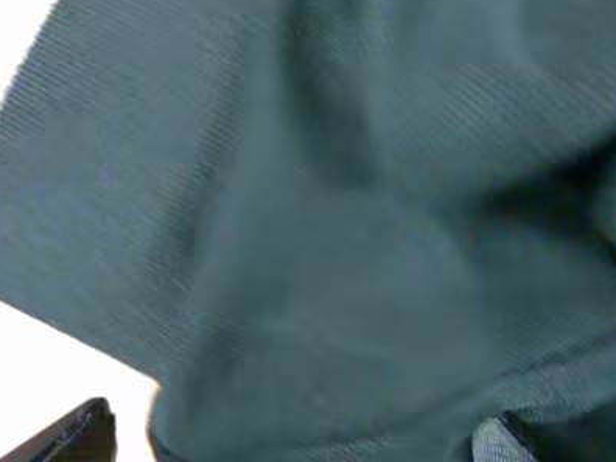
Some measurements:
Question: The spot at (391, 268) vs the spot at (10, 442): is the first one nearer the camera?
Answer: Yes.

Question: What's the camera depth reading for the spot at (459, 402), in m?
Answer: 0.108 m.

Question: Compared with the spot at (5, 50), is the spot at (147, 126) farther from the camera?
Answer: No.

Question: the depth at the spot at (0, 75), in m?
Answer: 0.134 m.

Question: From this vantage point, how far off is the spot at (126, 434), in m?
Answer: 0.138 m.

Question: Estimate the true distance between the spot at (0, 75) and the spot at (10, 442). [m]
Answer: 0.105 m.

